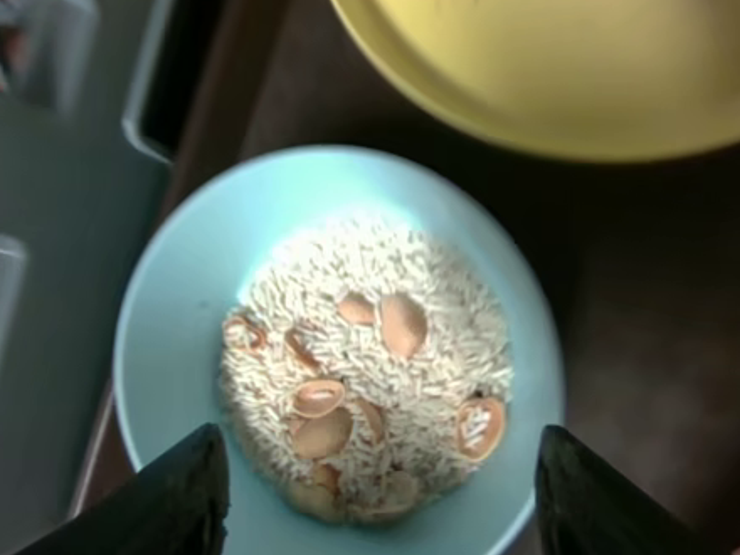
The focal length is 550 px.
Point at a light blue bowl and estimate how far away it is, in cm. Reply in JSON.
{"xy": [300, 185], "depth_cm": 15.6}
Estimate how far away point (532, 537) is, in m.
0.17
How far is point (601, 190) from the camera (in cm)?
16.9
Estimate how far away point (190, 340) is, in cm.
17.6
